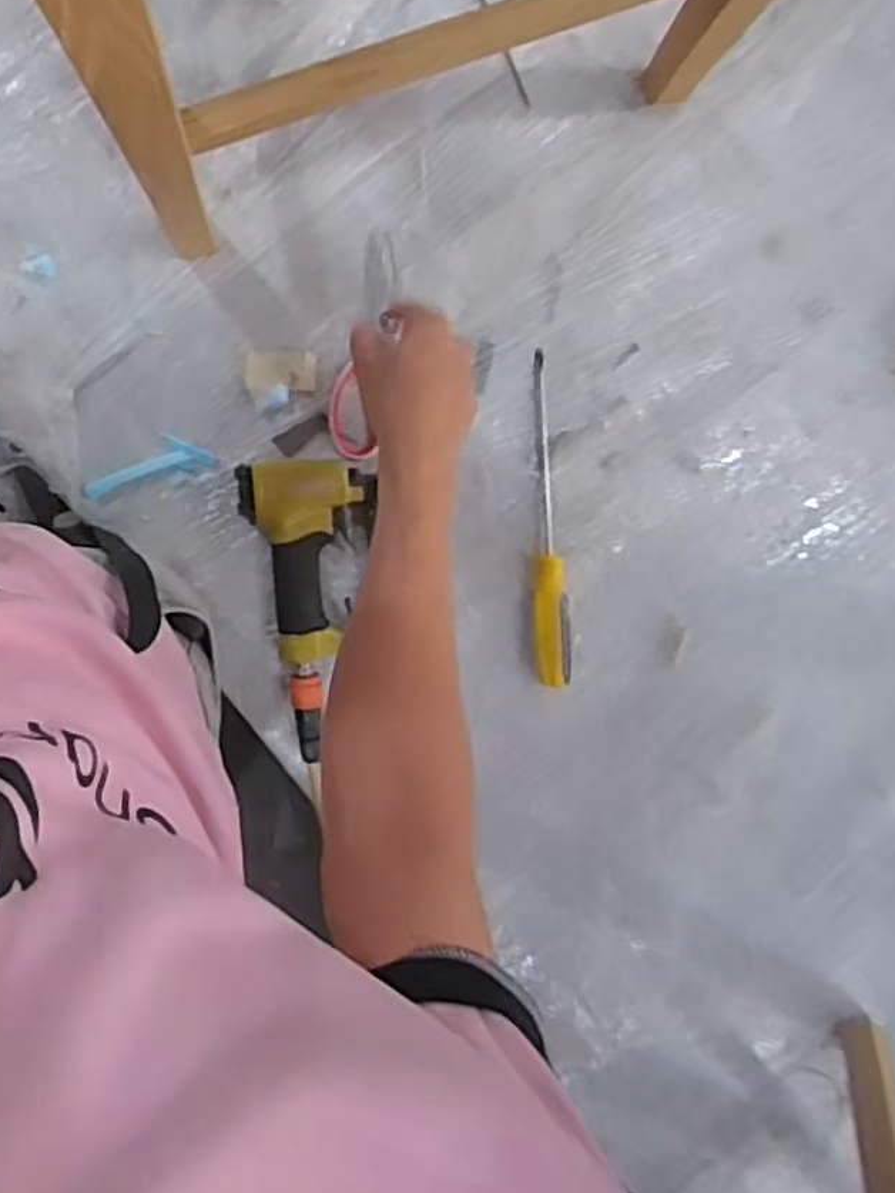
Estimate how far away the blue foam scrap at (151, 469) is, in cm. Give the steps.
Endpoints: (81, 491), (213, 452)
Real span ≈ 11.8 cm
Span in the image = sqrt((213 - 81)^2 + (491 - 452)^2) = 138 px
Focal length ≈ 900 px
Depth = focal length * real span / span in the image = 900 * 11.8 / 138 = 77.0 cm
